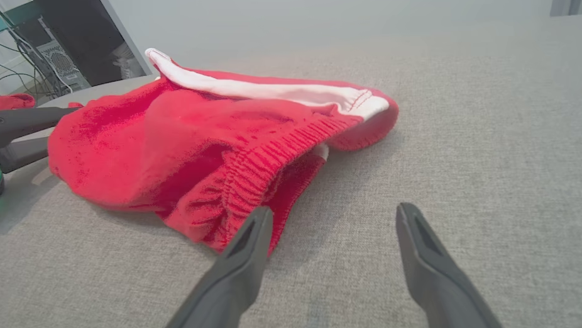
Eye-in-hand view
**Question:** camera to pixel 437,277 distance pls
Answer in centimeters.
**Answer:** It's roughly 7.0 centimeters from the lens.

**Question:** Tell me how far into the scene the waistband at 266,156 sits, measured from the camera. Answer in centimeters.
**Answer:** That's 12.7 centimeters.

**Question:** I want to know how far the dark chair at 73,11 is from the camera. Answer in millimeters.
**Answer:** It's 1073 millimeters away.

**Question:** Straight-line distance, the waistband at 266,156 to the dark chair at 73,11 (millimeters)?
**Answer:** Somewhere around 1275 millimeters.

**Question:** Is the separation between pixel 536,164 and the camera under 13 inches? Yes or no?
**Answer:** yes

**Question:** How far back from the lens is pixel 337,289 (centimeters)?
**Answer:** Estimated at 13.0 centimeters.

